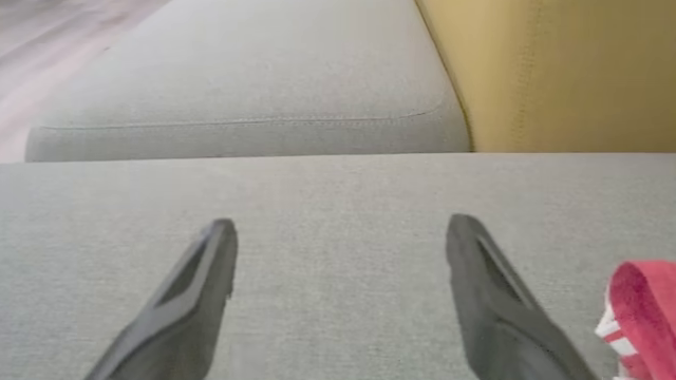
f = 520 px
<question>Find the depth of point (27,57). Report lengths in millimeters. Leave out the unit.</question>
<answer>2034</answer>
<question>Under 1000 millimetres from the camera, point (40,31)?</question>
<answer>no</answer>
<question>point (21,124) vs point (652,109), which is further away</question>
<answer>point (21,124)</answer>
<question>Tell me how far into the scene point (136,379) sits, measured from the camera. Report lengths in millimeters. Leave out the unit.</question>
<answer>70</answer>
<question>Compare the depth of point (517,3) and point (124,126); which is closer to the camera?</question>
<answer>point (517,3)</answer>
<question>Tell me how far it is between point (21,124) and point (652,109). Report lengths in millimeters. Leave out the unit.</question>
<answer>1572</answer>
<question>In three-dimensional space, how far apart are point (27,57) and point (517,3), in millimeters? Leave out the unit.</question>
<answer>2102</answer>
